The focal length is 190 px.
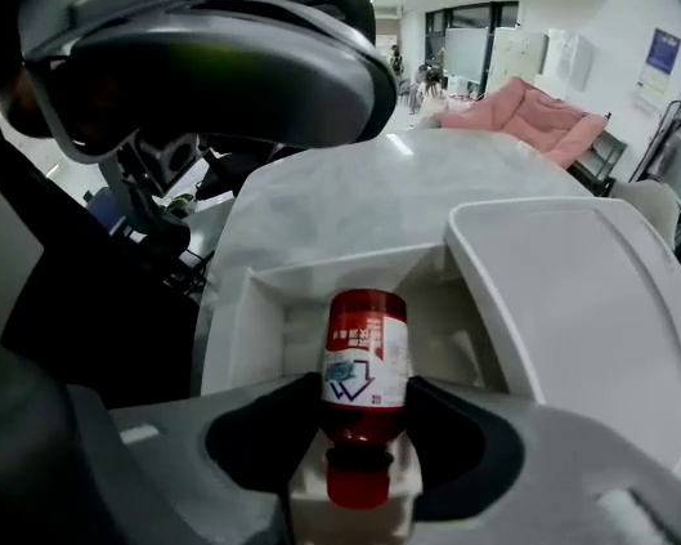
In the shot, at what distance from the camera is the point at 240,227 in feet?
0.930

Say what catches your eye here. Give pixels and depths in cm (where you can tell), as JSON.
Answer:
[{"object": "small bottle", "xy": [364, 367]}, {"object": "white foam box", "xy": [252, 330]}, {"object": "pale marble table", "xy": [330, 188], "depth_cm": 29.4}]

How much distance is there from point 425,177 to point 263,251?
0.263 metres

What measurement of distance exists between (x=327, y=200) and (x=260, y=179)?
181 millimetres

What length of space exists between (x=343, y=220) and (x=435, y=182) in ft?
0.519

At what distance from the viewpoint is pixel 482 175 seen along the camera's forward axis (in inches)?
10.12

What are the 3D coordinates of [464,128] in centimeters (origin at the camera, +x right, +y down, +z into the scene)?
(67.8, -83.7, 84.0)

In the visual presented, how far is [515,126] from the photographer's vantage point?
2.393ft

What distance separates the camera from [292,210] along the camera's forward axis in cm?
28.2

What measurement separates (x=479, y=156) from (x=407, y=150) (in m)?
0.143

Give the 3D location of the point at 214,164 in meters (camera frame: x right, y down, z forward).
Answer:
(-0.812, -0.685, 1.066)

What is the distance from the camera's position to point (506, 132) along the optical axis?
2.574 feet

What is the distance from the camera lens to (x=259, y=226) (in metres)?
0.277

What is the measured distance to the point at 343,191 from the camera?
28.4 centimetres

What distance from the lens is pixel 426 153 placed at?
31.3 centimetres
